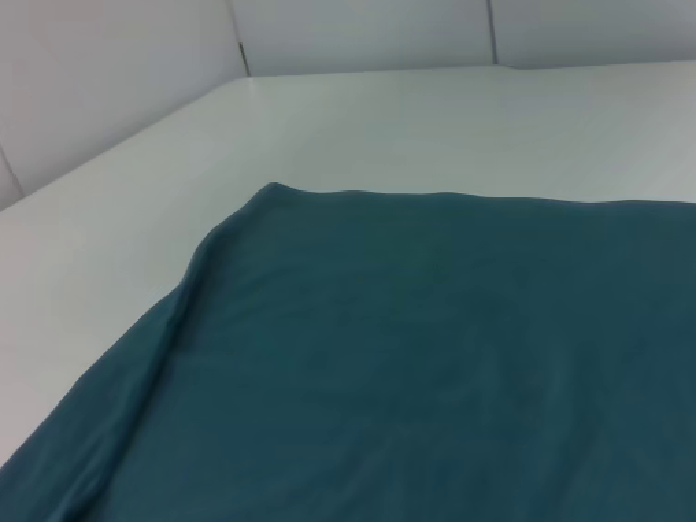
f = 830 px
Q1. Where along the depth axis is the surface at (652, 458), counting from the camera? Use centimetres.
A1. 36.3 cm

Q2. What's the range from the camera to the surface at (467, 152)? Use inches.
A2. 28.8 in

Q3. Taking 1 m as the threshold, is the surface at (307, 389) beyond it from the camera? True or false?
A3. false

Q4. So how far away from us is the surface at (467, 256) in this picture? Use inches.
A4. 22.1 in

